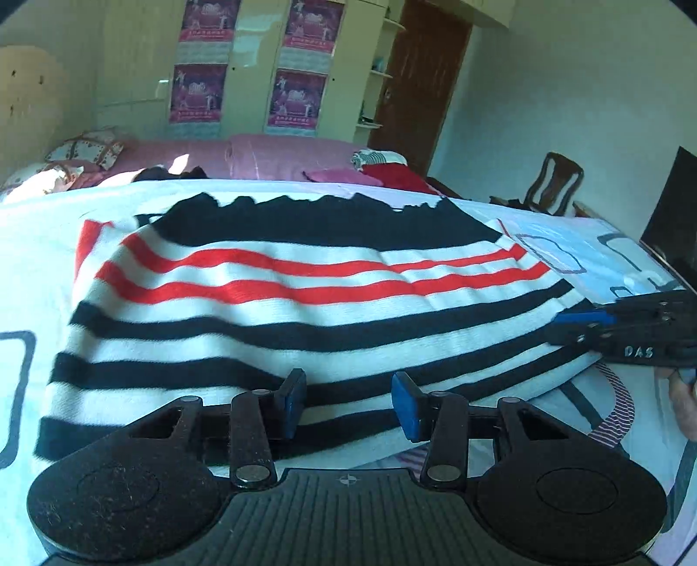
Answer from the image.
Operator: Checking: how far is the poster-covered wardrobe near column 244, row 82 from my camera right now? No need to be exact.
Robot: Roughly 1.86 m
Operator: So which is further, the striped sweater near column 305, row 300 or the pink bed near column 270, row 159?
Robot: The pink bed
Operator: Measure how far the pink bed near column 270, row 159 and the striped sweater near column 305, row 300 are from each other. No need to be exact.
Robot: Roughly 1.25 m
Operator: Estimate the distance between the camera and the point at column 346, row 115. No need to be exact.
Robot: Roughly 2.30 m
